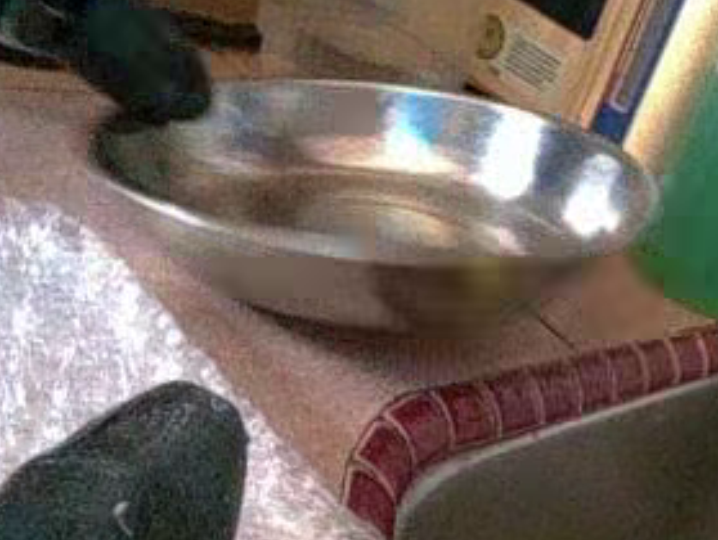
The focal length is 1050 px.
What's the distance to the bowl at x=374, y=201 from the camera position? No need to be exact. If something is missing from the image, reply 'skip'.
37 centimeters
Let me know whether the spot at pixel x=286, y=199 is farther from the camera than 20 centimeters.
yes
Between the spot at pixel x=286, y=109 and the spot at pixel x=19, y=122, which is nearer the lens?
the spot at pixel x=19, y=122
